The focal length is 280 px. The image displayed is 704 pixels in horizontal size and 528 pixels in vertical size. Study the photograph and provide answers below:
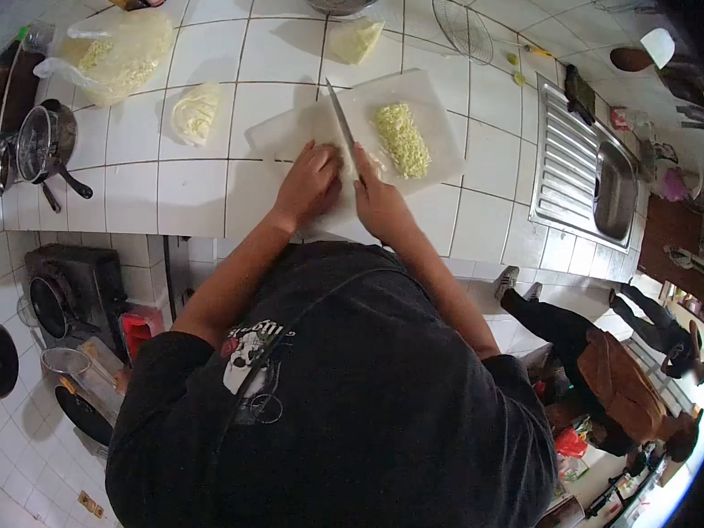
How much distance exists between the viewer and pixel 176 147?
1.400 ft

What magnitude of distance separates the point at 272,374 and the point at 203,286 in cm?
23.8

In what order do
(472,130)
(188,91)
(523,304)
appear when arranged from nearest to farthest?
1. (188,91)
2. (472,130)
3. (523,304)

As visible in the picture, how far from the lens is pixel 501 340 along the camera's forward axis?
177.9 centimetres

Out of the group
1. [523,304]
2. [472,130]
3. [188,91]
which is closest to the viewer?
[188,91]

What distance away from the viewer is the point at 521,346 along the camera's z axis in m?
1.92

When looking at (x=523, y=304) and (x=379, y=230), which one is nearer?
(x=379, y=230)

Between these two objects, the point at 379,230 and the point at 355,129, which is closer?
the point at 379,230

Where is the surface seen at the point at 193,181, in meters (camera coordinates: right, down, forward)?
(-0.303, -0.164, 0.457)

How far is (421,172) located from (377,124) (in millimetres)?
126

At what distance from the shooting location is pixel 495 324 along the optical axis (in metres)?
1.66

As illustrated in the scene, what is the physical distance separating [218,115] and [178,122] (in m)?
0.08

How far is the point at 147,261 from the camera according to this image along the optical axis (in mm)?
657

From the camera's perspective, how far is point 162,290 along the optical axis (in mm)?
746

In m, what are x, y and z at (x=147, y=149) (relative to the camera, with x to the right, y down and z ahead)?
(-0.408, -0.240, 0.414)

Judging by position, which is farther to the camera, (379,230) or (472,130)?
(472,130)

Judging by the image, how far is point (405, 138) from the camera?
471mm

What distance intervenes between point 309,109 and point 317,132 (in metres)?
0.05

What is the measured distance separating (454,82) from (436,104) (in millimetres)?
75

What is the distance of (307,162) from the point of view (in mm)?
434

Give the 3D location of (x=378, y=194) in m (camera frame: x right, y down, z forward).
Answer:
(0.043, -0.109, 0.422)

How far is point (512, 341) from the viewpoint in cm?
184.5

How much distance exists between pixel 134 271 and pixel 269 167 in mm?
546
